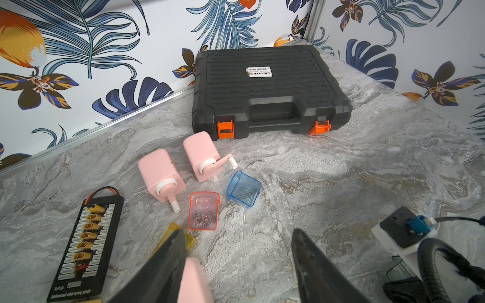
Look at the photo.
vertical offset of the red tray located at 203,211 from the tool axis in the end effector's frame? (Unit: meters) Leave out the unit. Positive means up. -0.173
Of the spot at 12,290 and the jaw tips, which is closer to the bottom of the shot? the spot at 12,290
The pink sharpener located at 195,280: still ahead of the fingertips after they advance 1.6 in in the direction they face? yes
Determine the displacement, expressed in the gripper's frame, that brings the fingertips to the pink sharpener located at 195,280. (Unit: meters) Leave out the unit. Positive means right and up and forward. (-0.054, -0.151, 0.054)
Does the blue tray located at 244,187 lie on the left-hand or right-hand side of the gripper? right
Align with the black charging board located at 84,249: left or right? left
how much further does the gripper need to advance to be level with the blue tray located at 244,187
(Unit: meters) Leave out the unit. 0.216
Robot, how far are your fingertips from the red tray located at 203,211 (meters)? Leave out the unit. 0.256
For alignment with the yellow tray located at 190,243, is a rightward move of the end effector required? no
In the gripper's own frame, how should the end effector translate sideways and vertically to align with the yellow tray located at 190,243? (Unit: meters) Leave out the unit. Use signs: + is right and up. (-0.086, -0.194)
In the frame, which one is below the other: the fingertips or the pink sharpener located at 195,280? the pink sharpener located at 195,280
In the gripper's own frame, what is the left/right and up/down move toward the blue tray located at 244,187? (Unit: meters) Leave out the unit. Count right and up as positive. (0.011, -0.151)
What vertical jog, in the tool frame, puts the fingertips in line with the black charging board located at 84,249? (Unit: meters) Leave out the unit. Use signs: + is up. -0.185
